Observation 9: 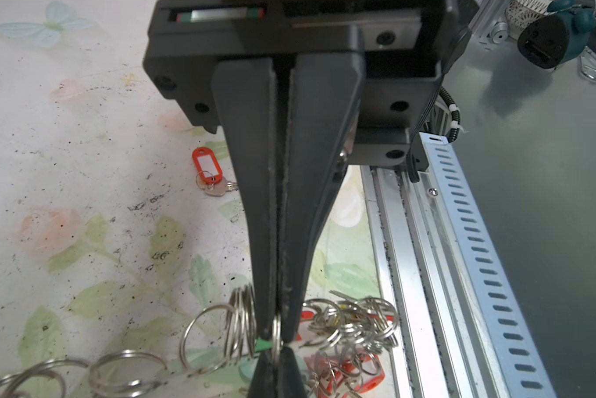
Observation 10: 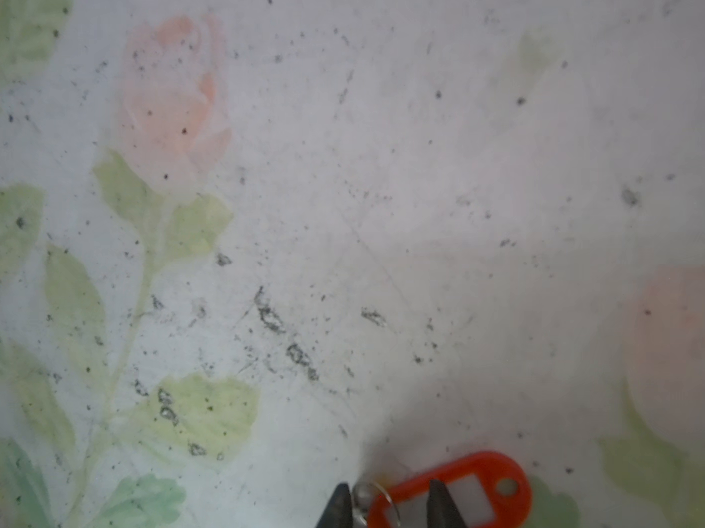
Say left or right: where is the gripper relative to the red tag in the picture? left
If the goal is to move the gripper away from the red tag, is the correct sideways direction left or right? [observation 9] right
